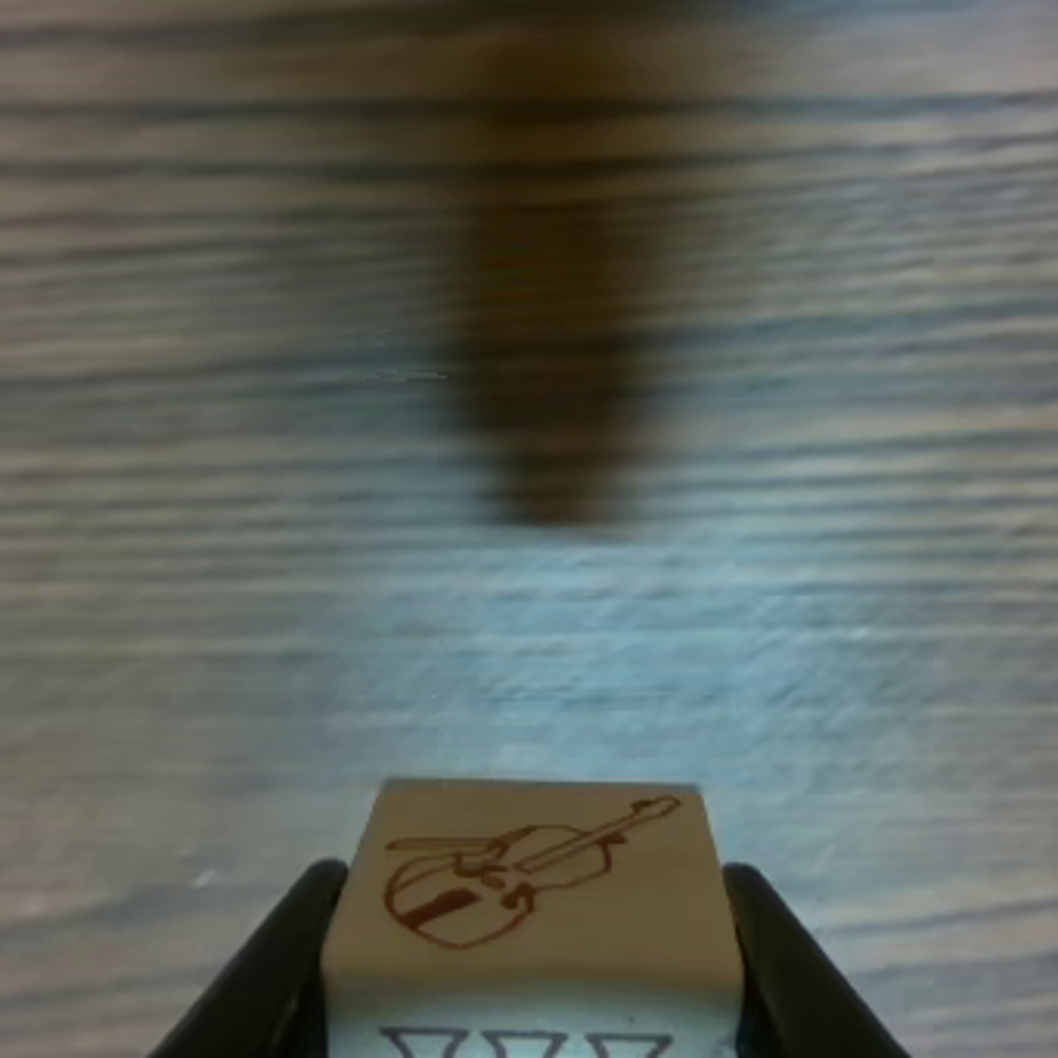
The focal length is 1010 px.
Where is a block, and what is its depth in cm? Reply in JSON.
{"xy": [532, 963], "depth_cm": 7.4}
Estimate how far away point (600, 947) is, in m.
0.076
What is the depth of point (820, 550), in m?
0.128
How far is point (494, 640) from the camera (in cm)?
13.8
